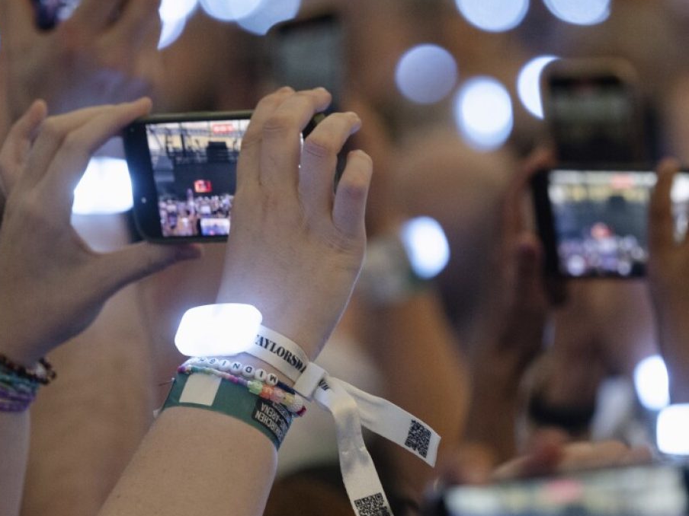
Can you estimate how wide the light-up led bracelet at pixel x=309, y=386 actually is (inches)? roughly 1.7 inches
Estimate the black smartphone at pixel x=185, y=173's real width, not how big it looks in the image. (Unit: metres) That'd be about 0.077 metres.
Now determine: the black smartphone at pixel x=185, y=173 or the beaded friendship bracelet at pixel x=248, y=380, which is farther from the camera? The farther one is the black smartphone.
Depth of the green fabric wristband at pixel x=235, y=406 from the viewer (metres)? The camera is 0.836 metres from the green fabric wristband at pixel x=235, y=406.
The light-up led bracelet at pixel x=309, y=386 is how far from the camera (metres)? It's about 0.854 metres away.
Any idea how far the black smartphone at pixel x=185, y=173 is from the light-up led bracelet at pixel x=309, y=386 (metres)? roughly 0.207 metres
